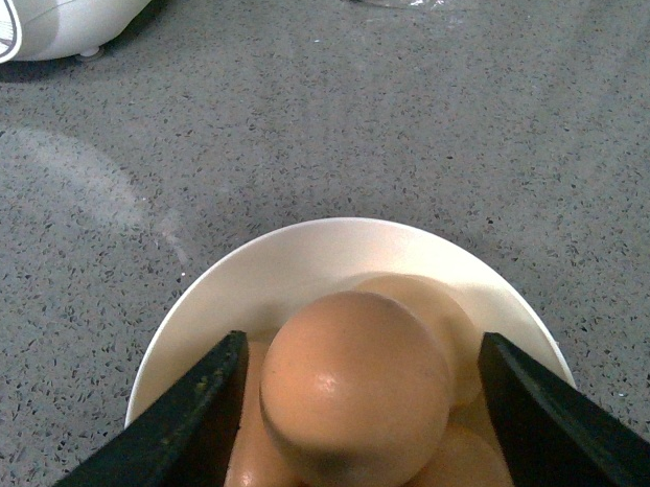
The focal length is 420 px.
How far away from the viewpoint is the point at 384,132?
8.97 inches

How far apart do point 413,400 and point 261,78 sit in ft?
0.75

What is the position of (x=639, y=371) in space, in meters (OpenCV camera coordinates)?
(0.118, 0.048, 0.155)

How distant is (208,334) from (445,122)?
0.569 ft

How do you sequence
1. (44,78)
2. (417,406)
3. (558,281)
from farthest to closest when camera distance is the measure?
(44,78)
(558,281)
(417,406)

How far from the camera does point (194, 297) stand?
0.12 m

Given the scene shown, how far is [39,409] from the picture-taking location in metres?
0.15

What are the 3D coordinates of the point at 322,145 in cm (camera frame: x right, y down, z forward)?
(-0.1, -5.2, 22.3)

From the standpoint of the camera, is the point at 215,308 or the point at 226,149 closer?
the point at 215,308

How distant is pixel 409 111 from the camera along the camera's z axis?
0.777ft

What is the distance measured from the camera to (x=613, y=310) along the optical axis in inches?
6.61

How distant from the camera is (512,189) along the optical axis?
0.669 feet

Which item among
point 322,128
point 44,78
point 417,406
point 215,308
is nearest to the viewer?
point 417,406

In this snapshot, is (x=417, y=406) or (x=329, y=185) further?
(x=329, y=185)

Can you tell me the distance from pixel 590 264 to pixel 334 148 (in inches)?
5.21

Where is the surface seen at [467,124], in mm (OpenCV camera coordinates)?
(79, -65, 230)

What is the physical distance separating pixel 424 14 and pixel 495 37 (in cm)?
5.2

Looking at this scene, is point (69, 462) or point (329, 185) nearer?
point (69, 462)

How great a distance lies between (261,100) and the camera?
0.24 metres

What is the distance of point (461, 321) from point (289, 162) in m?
0.13

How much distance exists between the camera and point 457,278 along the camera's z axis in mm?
128

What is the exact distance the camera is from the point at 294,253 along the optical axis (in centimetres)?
13.9

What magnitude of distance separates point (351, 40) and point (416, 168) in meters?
0.12
